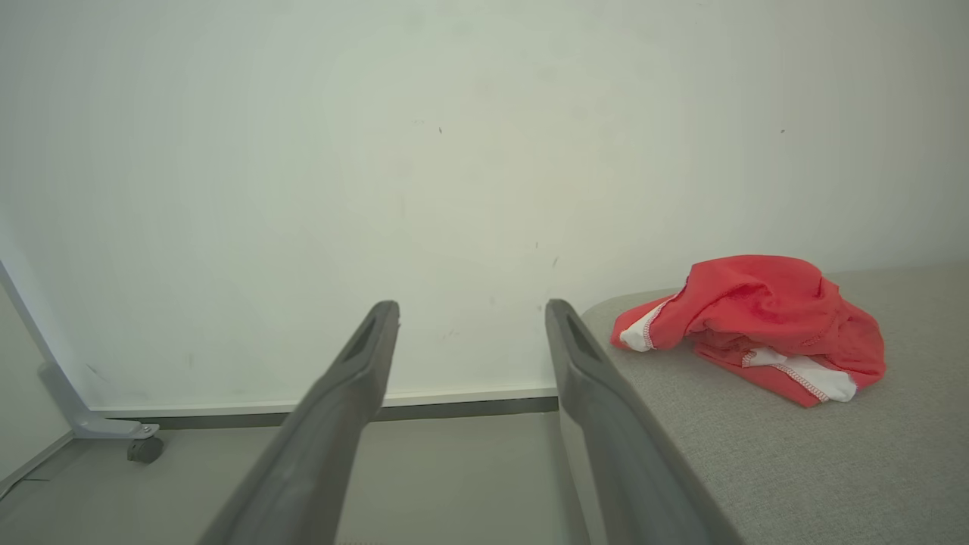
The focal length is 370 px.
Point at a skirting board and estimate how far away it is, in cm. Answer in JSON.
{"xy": [452, 396], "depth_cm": 80.2}
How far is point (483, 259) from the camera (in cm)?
67.8
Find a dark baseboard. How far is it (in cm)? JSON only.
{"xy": [496, 407], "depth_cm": 80.8}
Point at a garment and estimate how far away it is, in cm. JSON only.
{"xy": [761, 312], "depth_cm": 31.3}
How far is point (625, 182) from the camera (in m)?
0.61
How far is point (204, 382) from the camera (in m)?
0.82
